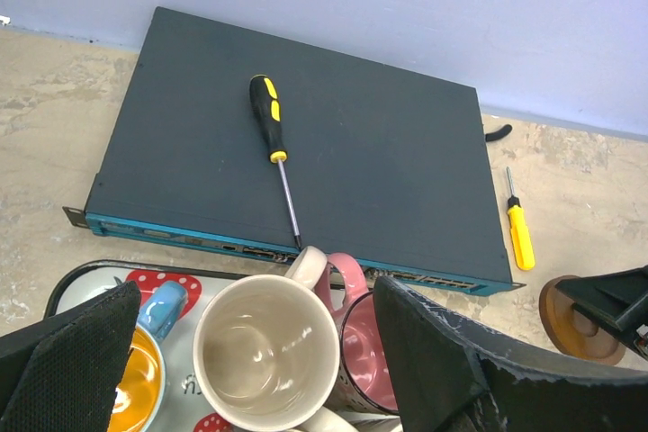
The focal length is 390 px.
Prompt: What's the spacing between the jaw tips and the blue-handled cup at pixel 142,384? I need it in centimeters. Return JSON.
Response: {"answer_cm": 14.2}

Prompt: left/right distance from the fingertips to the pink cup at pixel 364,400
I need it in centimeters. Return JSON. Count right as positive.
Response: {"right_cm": 6.4}

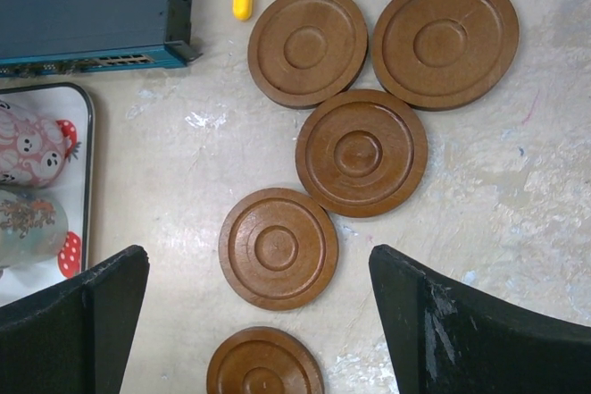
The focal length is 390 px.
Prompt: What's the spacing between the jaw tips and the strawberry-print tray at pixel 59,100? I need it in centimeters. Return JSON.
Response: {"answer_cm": 39.4}

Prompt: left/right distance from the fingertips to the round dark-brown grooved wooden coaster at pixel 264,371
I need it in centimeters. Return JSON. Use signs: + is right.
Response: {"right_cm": 0.3}

